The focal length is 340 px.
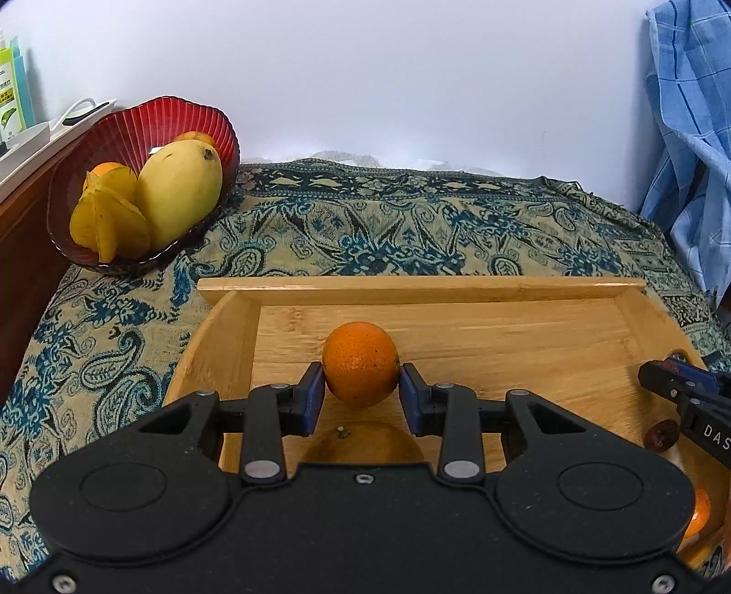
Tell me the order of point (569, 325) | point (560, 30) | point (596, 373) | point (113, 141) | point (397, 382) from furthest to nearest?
1. point (560, 30)
2. point (113, 141)
3. point (569, 325)
4. point (596, 373)
5. point (397, 382)

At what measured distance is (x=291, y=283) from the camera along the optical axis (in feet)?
0.729

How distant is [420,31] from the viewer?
0.368 m

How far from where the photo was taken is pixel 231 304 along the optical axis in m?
0.205

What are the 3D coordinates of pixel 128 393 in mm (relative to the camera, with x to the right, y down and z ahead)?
(-156, 70, 179)

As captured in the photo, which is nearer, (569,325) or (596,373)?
(596,373)

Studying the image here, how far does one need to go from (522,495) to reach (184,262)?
0.274m

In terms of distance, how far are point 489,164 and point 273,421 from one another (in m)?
0.548

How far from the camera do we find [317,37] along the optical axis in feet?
1.215

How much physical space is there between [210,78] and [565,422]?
1.779 feet

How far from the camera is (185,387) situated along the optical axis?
15.1cm

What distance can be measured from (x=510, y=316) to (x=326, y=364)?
15.3 cm

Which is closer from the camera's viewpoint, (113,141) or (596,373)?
(596,373)

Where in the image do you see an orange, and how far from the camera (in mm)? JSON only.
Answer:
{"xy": [360, 363], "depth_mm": 138}

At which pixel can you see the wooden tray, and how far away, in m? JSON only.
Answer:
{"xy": [425, 288], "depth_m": 0.230}

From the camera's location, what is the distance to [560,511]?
42mm

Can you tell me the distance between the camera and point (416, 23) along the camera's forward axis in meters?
0.359

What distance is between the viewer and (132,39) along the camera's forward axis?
31.6cm

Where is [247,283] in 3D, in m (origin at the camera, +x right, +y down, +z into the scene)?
(-0.077, -0.003, 0.218)
